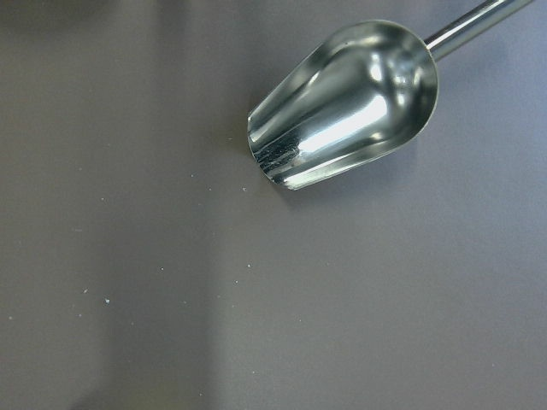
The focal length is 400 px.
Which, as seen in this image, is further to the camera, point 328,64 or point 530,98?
point 530,98

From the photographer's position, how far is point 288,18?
32.8 centimetres

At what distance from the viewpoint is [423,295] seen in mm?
326

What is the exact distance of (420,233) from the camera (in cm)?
32.7

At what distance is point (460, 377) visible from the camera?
325 millimetres

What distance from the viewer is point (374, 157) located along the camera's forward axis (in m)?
0.30

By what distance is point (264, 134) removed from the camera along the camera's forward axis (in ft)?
1.02

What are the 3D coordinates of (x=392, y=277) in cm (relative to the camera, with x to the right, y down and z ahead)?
(9.7, 6.1, 32.6)

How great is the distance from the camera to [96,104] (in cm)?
32.3

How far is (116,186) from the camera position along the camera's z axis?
0.32m

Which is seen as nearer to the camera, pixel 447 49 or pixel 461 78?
pixel 447 49

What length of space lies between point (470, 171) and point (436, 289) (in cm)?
10.3

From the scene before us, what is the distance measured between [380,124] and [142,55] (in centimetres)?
20.1

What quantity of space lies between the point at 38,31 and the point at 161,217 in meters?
0.18

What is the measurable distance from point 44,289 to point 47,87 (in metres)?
0.17

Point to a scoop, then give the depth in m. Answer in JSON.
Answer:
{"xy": [343, 107], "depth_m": 0.303}

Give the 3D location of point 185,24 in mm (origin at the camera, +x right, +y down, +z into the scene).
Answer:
(-73, -148, 326)

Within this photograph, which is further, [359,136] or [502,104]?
[502,104]
